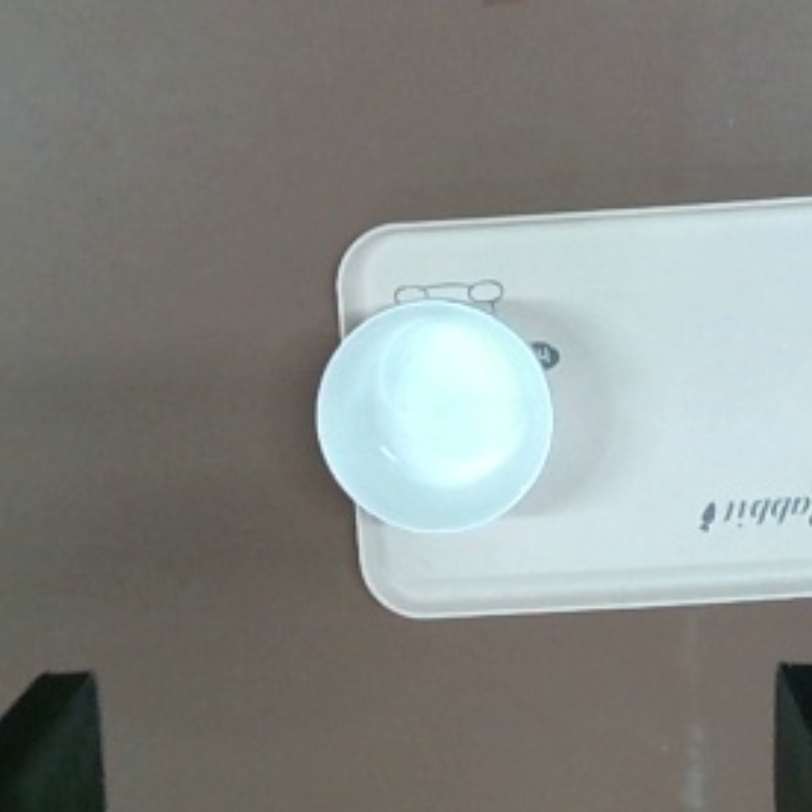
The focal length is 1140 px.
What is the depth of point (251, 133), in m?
0.621
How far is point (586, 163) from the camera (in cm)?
61.7
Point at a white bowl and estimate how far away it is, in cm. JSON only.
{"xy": [431, 398], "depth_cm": 61.4}
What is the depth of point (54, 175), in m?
0.626
